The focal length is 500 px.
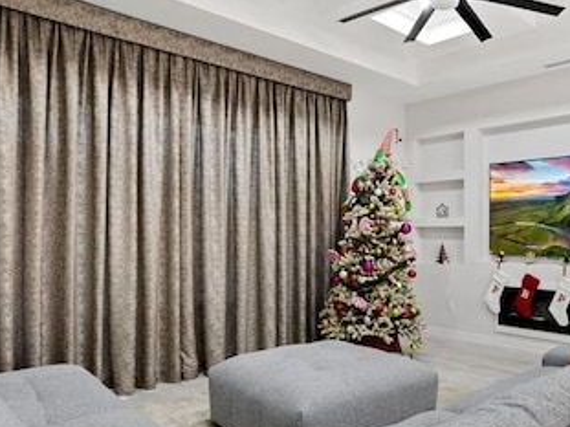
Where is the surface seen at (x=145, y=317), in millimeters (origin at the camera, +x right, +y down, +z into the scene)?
(-987, 789, 3930)

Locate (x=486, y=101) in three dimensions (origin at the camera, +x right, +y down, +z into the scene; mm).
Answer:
(2140, -1171, 5049)

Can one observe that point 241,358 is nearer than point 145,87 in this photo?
Yes

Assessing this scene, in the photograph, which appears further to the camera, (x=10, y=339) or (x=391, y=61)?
(x=391, y=61)

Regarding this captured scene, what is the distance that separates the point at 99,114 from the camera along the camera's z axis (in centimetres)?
380

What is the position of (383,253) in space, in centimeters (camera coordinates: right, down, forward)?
(95, 38, 457)

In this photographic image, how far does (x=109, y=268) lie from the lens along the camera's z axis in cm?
382

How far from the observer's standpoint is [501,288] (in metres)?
4.78

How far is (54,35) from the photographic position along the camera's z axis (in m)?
3.71

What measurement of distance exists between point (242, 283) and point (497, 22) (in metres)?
3.04

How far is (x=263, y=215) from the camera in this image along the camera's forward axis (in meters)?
4.55

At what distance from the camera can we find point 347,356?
2997 millimetres

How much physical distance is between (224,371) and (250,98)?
2502 millimetres

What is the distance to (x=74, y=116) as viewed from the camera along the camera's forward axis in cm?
369

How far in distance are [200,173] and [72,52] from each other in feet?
3.89

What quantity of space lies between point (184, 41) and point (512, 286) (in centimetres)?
372

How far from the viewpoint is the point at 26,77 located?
362 centimetres

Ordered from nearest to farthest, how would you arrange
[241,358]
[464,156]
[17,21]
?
[241,358], [17,21], [464,156]

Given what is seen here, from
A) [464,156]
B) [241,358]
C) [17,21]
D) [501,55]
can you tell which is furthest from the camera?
[464,156]

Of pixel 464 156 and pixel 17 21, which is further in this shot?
pixel 464 156

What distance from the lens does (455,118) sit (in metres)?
5.37

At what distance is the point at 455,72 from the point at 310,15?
155cm

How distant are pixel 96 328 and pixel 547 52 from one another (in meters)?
4.11
